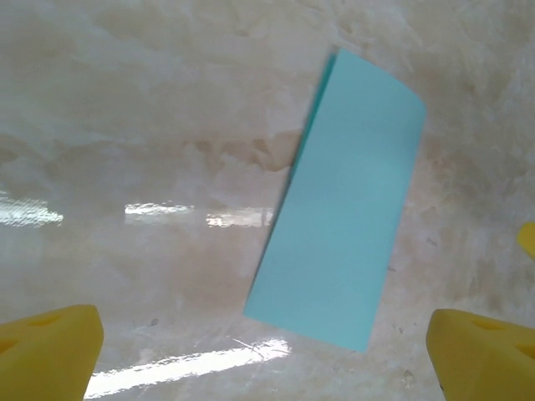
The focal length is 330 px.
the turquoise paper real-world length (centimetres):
20.7
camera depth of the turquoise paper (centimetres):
22.8
